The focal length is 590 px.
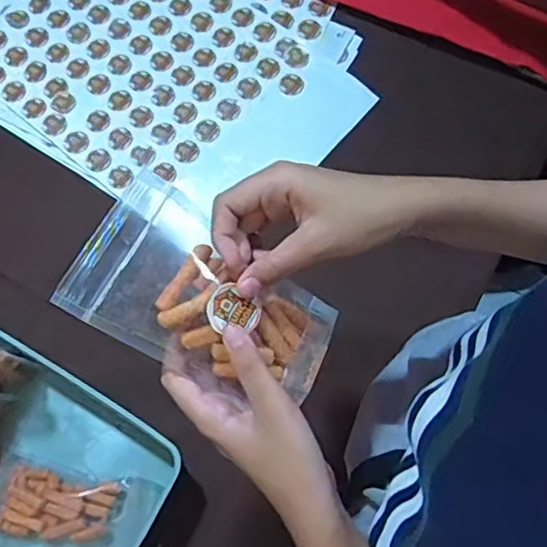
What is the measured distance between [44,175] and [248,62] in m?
0.318

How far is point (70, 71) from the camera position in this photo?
2.541 feet

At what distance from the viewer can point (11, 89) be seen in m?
0.766

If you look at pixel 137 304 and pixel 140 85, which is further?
pixel 140 85

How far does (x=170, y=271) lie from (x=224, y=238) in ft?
0.128

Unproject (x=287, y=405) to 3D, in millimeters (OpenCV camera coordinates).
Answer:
(8, 76, 339)

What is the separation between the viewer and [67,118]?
75.0cm

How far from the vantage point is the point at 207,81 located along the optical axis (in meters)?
0.761

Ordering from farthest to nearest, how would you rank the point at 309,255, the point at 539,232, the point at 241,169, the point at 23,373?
the point at 241,169, the point at 23,373, the point at 539,232, the point at 309,255

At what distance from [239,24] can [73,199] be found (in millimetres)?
332

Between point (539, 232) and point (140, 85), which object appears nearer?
point (539, 232)

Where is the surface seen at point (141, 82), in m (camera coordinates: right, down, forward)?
(-0.172, -0.250, 0.767)

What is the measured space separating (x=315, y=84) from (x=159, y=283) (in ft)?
1.591

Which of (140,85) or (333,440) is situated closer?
(333,440)

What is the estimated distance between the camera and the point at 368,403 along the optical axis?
56.4 cm

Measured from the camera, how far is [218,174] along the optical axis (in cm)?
72.2

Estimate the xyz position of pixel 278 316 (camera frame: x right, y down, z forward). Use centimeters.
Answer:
(0.3, 2.8, 38.3)

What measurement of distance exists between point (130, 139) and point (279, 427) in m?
0.515

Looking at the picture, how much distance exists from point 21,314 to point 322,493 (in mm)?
586

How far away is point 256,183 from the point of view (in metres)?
0.341

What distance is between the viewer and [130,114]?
750mm

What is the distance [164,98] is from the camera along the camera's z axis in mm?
757

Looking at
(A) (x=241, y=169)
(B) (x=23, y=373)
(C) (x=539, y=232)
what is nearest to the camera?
(C) (x=539, y=232)
